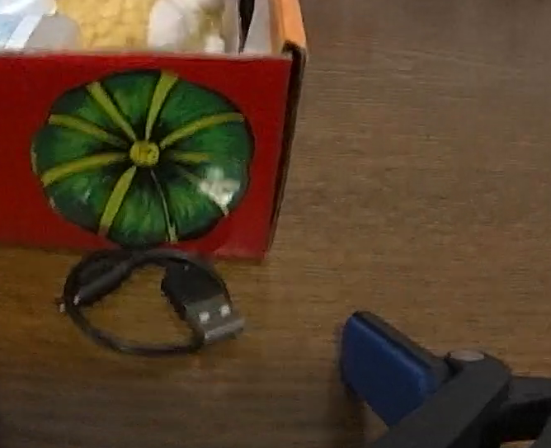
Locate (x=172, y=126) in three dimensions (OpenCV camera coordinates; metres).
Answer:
(-0.026, -0.024, 0.151)

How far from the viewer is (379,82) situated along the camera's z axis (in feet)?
0.946

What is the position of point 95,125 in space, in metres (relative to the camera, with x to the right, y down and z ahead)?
(-0.045, -0.025, 0.149)

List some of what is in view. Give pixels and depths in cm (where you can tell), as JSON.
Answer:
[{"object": "plush toy", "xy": [152, 0], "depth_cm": 19.5}, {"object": "short black USB cable", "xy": [152, 306]}, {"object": "brown bench", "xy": [531, 174], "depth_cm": 24.4}]

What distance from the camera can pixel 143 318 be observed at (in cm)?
16.9

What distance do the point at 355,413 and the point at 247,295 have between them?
4.9cm

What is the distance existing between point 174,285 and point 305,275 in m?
0.042

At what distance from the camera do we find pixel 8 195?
0.540 ft

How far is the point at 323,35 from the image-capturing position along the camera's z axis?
323 mm

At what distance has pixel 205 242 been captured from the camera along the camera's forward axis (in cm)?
18.0

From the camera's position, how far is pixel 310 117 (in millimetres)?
258

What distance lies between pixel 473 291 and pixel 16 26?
0.528 ft

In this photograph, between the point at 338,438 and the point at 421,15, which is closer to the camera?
the point at 338,438

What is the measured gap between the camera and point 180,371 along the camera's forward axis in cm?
15.8

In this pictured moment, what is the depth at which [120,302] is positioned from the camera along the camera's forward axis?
0.172 metres

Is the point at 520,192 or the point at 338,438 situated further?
the point at 520,192

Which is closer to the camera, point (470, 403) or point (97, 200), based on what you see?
point (470, 403)

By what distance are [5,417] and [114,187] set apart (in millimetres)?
69
